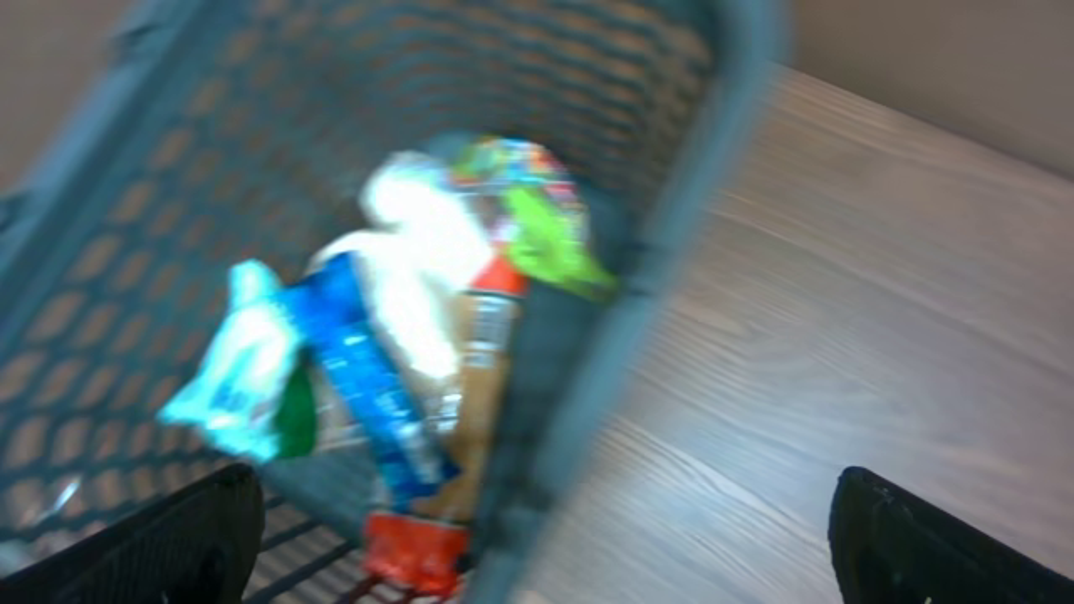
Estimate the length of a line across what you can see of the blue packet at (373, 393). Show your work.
Real size ≈ 17.7 cm
Endpoints: (312, 274), (426, 495)
Size in the image = √((426 − 312)² + (495 − 274)²) = 249 px
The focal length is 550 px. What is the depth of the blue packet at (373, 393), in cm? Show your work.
Depth = focal length × real size ÷ size in the image = 550 × 17.7 ÷ 249 = 39.1 cm
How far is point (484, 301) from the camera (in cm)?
44.7
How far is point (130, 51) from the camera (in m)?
0.28
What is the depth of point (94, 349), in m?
0.32
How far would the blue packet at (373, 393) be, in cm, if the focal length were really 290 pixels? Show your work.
Depth = focal length × real size ÷ size in the image = 290 × 17.7 ÷ 249 = 20.6 cm
